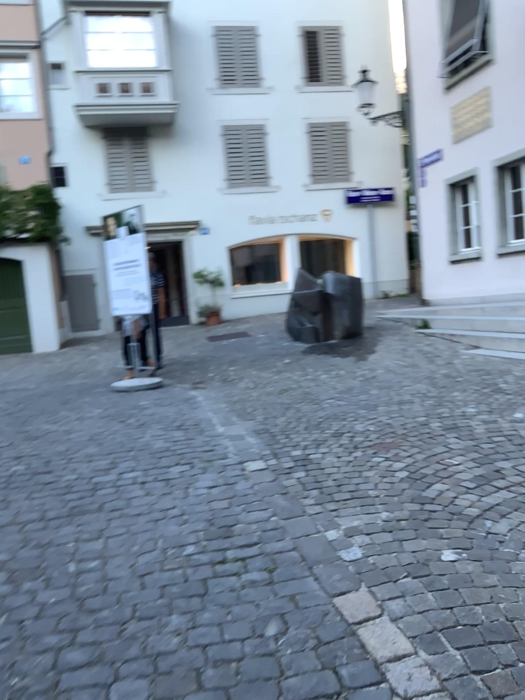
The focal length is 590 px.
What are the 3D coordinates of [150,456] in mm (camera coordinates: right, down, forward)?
(-826, 851, 4371)

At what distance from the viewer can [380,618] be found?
213 centimetres

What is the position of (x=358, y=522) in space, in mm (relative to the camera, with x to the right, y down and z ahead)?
(482, 895, 2922)

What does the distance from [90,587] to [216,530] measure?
2.30 feet

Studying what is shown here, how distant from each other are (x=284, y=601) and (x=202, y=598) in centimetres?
34

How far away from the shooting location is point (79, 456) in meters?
4.48

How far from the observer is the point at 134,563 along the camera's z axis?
2746 mm

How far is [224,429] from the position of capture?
4.97 metres

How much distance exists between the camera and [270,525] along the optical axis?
9.92 feet

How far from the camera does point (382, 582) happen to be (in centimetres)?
235

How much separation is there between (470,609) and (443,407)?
2.75 meters

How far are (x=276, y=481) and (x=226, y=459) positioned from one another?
627 millimetres

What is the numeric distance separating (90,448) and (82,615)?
243 cm

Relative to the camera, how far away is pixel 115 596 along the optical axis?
2.47 metres

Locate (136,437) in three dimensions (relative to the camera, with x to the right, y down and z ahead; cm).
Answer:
(-104, 80, 491)

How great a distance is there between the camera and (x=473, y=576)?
232 centimetres

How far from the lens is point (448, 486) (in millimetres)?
3195
